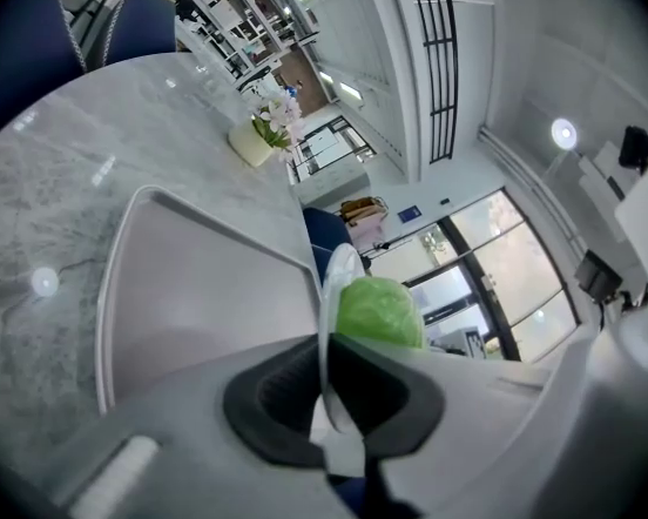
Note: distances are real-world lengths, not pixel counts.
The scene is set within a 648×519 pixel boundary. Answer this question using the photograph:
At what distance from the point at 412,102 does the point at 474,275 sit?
11.350 feet

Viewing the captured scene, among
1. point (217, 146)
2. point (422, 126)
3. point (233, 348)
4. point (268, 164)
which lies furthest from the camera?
point (422, 126)

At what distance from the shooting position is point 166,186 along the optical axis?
0.599 feet

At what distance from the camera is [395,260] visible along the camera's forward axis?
3761 mm

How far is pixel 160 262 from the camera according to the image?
0.483 feet

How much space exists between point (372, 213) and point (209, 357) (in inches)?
141.28

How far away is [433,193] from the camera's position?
11.646ft

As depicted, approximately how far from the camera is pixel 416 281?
3.511 meters

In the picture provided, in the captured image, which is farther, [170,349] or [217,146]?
[217,146]

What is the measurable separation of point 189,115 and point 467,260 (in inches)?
173.43

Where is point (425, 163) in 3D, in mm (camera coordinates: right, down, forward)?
(2297, -2128, 3347)

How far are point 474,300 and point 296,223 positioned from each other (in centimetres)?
406.7

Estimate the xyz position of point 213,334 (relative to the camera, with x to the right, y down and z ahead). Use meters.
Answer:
(-0.128, 0.088, 0.179)

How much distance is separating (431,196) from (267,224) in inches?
169.23

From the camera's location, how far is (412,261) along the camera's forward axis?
361.8cm

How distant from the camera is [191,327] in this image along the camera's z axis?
15.9cm

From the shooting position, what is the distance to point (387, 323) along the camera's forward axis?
0.112m

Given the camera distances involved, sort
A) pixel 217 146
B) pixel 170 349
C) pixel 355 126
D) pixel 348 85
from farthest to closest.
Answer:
pixel 355 126, pixel 348 85, pixel 217 146, pixel 170 349

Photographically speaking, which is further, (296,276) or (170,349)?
(296,276)

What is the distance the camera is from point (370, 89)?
2944 mm

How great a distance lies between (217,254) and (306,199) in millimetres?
4270

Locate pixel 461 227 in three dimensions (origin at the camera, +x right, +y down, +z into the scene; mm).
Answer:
(3084, -685, 3342)

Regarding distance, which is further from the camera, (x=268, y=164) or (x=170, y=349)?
(x=268, y=164)
